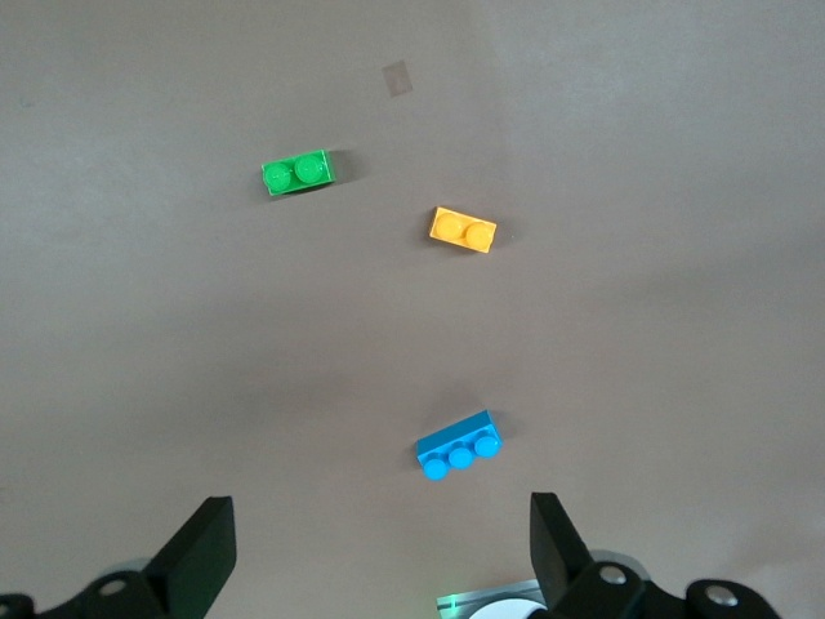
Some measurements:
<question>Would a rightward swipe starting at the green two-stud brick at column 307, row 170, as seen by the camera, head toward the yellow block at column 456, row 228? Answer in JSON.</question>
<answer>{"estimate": "yes"}</answer>
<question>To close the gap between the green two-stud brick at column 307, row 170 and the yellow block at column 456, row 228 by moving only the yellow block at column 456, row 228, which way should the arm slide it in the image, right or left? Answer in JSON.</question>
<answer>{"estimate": "left"}</answer>
